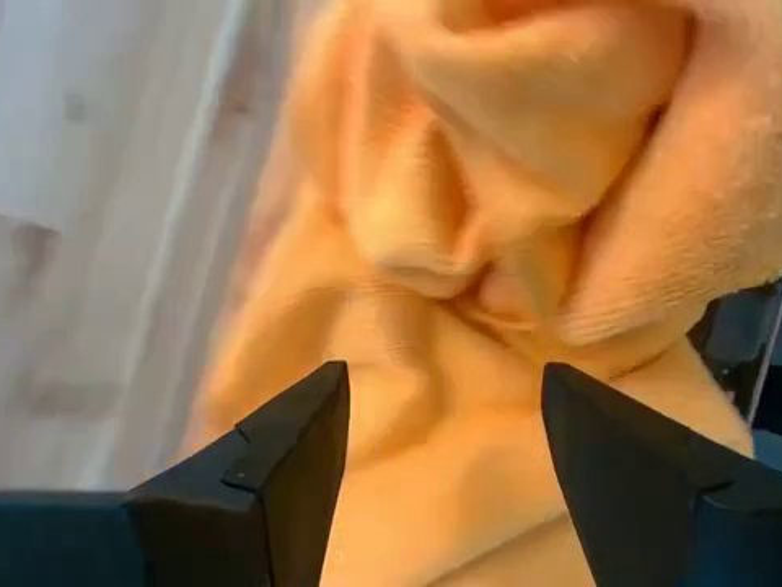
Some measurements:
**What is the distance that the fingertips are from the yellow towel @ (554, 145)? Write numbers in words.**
Six centimetres

